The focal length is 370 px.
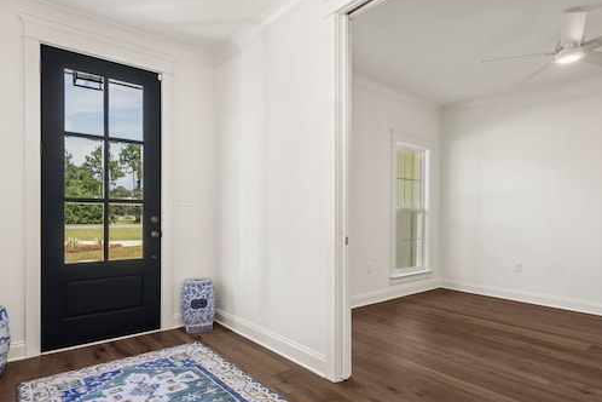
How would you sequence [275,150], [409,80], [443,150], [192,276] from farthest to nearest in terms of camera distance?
[443,150] > [409,80] > [192,276] > [275,150]

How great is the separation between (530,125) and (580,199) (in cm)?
111

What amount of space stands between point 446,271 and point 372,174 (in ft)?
7.02

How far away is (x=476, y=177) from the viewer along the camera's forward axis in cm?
526

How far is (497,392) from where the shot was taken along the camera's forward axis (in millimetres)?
2277

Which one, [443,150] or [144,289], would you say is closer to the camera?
[144,289]

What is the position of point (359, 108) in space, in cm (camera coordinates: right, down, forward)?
(73, -114, 452)

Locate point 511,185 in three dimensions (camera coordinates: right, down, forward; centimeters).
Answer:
(285, -20, 488)

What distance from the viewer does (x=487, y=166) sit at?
5136 millimetres

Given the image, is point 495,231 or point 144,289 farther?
point 495,231

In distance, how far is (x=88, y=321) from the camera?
310 centimetres

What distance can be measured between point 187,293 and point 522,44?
3.99 meters

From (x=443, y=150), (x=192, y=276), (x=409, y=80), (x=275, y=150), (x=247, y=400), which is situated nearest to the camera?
(x=247, y=400)

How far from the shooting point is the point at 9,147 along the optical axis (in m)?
2.81

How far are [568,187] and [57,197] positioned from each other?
212 inches

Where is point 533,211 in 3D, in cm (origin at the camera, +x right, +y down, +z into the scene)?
(302, 13, 466)

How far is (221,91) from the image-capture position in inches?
148

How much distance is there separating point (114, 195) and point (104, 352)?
130cm

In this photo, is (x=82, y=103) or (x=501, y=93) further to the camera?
(x=501, y=93)

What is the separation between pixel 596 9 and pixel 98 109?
4.19m

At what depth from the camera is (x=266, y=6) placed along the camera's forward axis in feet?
9.83

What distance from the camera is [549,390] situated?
231cm

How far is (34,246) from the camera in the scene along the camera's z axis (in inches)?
114
